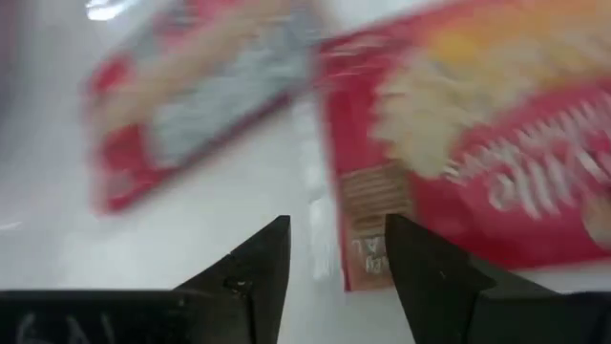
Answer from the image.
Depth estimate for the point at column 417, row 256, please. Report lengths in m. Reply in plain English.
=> In camera coordinates, the point at column 417, row 256 has a depth of 0.079 meters.
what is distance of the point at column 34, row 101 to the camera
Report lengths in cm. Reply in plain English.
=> The distance between the lens and the point at column 34, row 101 is 24.5 centimeters.
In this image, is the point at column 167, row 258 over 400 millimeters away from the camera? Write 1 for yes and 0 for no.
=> 0
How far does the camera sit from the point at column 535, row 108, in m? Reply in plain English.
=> The point at column 535, row 108 sits 0.104 meters from the camera.
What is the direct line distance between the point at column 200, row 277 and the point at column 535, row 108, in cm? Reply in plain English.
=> A straight line from the point at column 200, row 277 to the point at column 535, row 108 would be 11.6 centimeters long.
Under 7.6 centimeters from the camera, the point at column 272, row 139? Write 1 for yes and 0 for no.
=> 0
